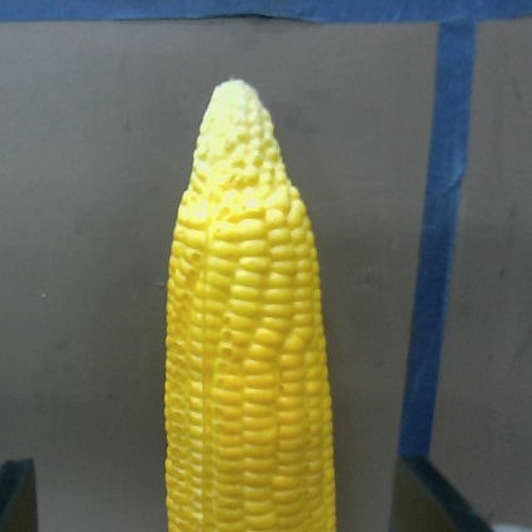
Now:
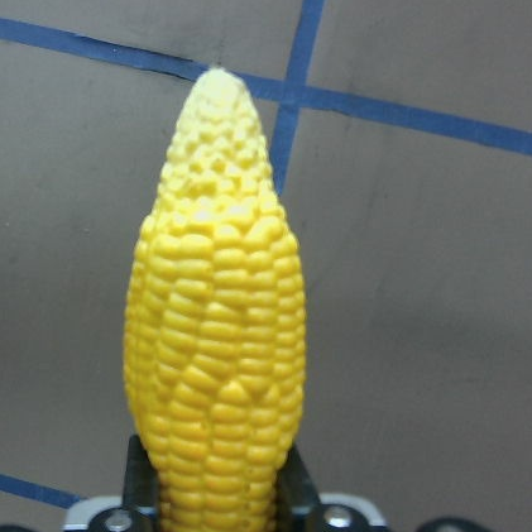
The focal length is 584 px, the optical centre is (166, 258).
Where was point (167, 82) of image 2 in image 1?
[245, 30]
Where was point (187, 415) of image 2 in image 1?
moved
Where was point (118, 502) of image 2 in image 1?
on the gripper
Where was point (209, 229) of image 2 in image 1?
moved
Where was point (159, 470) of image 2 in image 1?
moved
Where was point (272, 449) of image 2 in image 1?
moved
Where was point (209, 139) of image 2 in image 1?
moved
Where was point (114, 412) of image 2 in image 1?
out of view
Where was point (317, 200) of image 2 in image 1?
[530, 169]
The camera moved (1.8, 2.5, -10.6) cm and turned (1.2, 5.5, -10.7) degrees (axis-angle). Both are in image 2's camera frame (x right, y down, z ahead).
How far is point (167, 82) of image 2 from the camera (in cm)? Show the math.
Same point in image 1: (245, 30)
Lens distortion: small
With the camera's turn undone = (245, 30) rotated by (-1.2, -5.5, 10.7) degrees = (227, 60)
Disparity in x = 227 - 167 = 60 px
Pixels from centre = 227 - 166 = 61 px
Depth = (focal length * move right - pixels from centre * move ahead) / disparity = (584 * 1.8 - 61 * (-10.6)) / 60 = (1051.2 - (-646.6)) / 60 = 1697.8 / 60 = 28.3 cm
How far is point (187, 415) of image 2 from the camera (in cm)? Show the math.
Same point in image 1: it moved, so can't triangulate
Depth ≈ 12.9 cm
